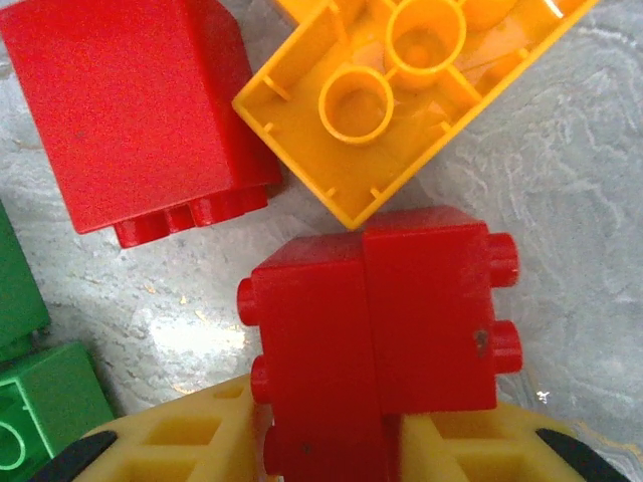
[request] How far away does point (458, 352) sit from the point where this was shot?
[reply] 6.3 cm.
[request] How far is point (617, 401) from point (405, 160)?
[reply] 7.7 cm.
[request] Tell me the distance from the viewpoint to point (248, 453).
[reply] 6.8 cm.
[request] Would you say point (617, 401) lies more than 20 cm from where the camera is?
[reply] No.
